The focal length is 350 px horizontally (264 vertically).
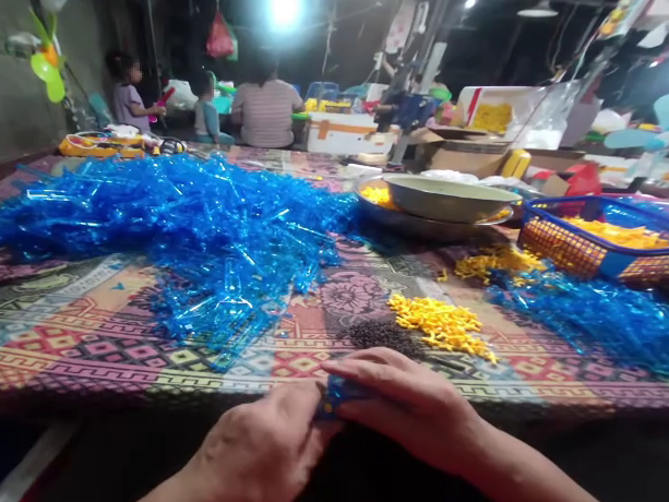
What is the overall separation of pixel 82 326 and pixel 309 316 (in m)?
0.291

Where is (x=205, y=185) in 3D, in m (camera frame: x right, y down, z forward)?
(-0.241, -0.161, 0.624)

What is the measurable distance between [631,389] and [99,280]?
72.2cm

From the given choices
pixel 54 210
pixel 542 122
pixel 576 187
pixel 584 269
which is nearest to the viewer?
pixel 54 210

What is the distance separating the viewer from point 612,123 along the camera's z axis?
124.86 inches

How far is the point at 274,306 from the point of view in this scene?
476 millimetres

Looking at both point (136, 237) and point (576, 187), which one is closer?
point (136, 237)

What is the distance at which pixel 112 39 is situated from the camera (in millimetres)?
4323

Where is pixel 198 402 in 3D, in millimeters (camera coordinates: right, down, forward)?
(-137, 201, 320)

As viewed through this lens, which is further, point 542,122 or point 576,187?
point 542,122

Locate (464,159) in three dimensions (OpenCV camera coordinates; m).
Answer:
(0.450, -0.426, 1.329)

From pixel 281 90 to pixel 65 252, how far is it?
80.68 inches

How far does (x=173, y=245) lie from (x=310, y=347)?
0.341 metres

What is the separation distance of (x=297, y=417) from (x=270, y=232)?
1.536 feet

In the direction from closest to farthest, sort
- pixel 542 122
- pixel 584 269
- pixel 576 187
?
pixel 584 269 < pixel 576 187 < pixel 542 122

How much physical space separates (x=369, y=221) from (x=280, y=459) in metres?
0.655

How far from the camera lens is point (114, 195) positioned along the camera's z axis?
55.2cm

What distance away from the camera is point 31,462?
32.2 cm

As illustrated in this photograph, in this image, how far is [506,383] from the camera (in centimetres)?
42.3

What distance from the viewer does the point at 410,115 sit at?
117.2 centimetres

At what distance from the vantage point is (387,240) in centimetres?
73.8

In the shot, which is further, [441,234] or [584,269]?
[441,234]

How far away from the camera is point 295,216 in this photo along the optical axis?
2.308ft
